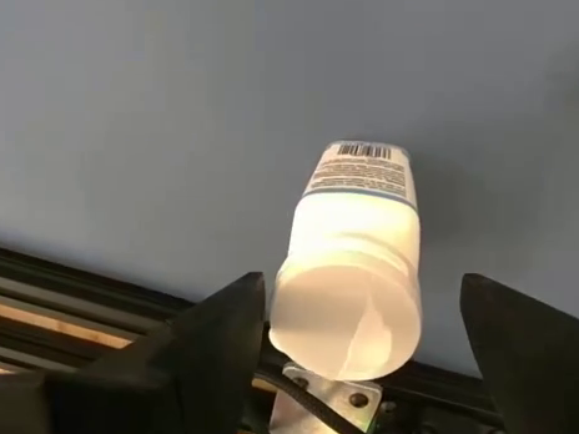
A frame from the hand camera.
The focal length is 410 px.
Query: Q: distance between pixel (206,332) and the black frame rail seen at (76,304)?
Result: approximately 18.7 cm
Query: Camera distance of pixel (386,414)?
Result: approximately 19.9 cm
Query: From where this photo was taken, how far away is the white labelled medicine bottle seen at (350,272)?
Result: approximately 9.3 cm
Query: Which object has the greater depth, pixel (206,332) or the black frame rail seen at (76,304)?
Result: the black frame rail seen at (76,304)
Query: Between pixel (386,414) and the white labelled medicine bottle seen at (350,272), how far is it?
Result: approximately 14.2 cm
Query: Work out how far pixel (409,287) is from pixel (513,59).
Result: approximately 10.1 cm
